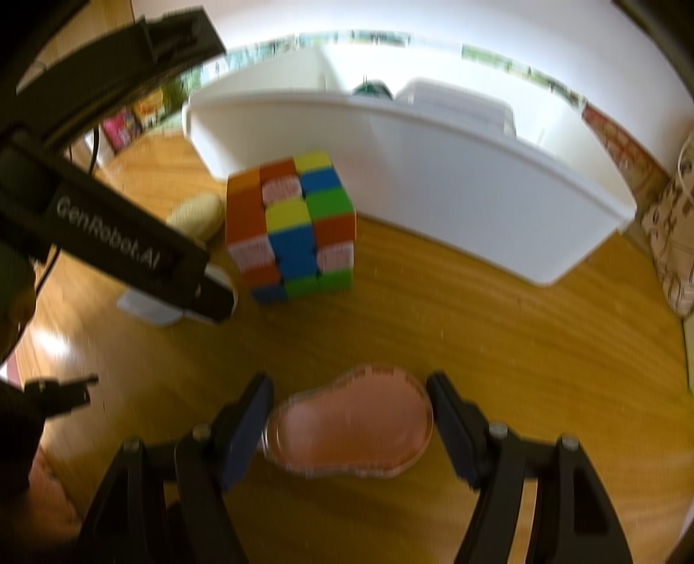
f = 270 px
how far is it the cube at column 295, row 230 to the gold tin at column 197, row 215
0.111 m
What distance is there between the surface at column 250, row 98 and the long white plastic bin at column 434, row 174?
0.107 m
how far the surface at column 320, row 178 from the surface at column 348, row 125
0.031 m
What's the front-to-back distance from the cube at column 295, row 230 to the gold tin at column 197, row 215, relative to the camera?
0.060 m
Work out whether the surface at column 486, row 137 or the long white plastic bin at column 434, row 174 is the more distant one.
the long white plastic bin at column 434, row 174
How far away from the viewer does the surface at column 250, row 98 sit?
0.106 m
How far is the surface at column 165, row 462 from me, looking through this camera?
0.056 m
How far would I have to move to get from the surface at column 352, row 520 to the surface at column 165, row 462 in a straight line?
0.084 m
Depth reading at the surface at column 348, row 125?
0.107 m
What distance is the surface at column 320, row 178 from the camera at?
0.111 m
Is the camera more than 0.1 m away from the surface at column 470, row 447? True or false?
false
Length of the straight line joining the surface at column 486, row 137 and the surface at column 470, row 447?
0.112 m
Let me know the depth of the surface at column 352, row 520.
0.093 m
